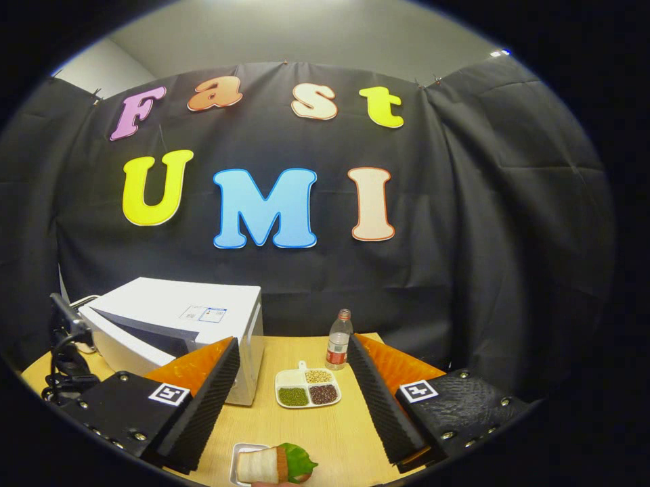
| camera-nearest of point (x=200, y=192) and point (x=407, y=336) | point (x=200, y=192) |
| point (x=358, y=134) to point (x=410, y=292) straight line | 70.0 cm |
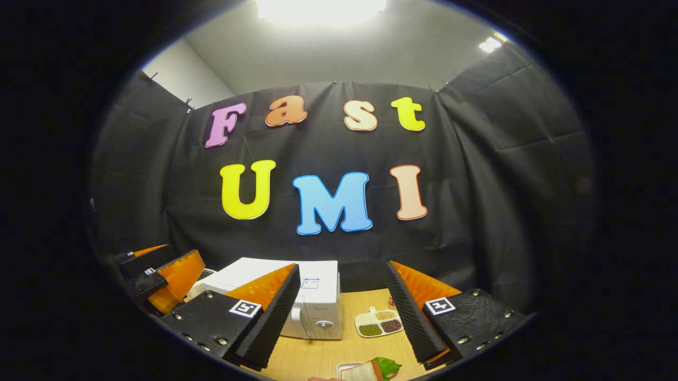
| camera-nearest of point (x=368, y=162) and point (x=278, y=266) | point (x=278, y=266) |
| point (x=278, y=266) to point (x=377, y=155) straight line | 70.5 cm |
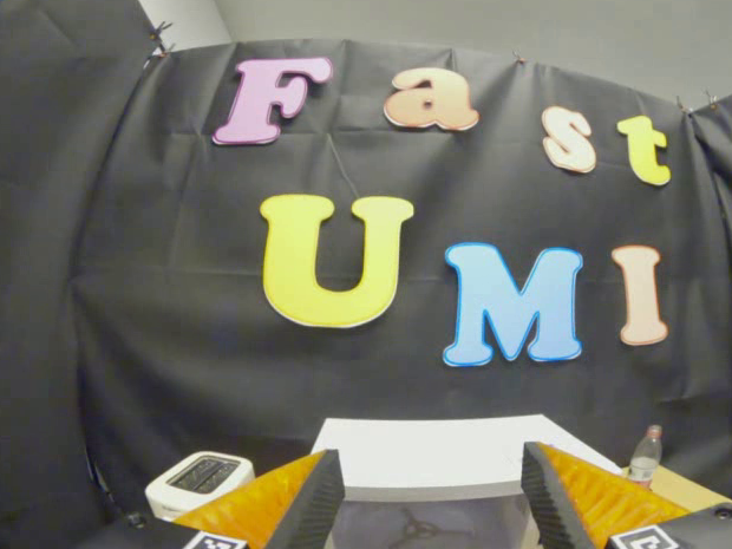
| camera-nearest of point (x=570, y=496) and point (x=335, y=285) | point (x=570, y=496) |
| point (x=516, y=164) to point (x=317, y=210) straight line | 54.1 cm |
